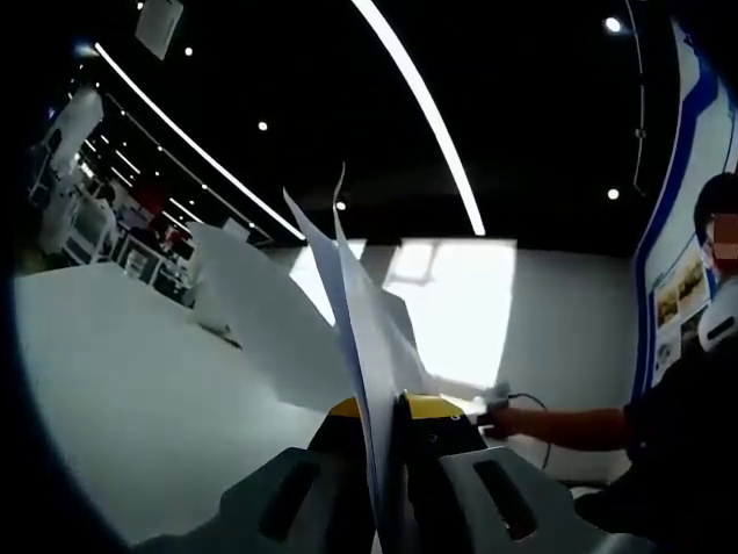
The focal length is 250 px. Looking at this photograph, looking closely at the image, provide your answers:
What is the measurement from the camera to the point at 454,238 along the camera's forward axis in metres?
3.127

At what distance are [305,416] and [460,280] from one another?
2.754m

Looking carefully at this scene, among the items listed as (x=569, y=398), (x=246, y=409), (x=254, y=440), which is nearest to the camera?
(x=254, y=440)

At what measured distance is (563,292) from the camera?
1972mm

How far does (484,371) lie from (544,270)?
51.55 inches

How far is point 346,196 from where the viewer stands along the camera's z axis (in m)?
3.335

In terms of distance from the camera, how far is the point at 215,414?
7.29 inches

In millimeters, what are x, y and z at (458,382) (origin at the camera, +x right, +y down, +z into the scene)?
(907, 1090, 2228)

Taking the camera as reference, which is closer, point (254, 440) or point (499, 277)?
point (254, 440)

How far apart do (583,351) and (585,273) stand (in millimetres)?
877

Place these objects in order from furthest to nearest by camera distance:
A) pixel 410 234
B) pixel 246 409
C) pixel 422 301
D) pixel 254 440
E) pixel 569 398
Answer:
pixel 410 234 → pixel 422 301 → pixel 569 398 → pixel 246 409 → pixel 254 440

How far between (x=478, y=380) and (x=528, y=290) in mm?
1097

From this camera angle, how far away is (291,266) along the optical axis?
4876 mm

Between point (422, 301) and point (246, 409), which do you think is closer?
point (246, 409)

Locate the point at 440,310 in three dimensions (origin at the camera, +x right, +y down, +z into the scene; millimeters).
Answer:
(830, 394, 2757)

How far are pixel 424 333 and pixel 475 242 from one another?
52.93 inches

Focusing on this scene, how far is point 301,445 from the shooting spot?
21.0 cm

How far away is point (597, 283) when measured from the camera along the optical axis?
1748 mm

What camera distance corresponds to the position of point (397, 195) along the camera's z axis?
2.984 meters

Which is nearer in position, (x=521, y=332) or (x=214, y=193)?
(x=521, y=332)

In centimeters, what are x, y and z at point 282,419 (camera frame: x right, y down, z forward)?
(-11.6, 18.3, 26.4)

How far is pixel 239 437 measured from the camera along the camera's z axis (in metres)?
0.167

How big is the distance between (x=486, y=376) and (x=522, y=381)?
0.381 metres
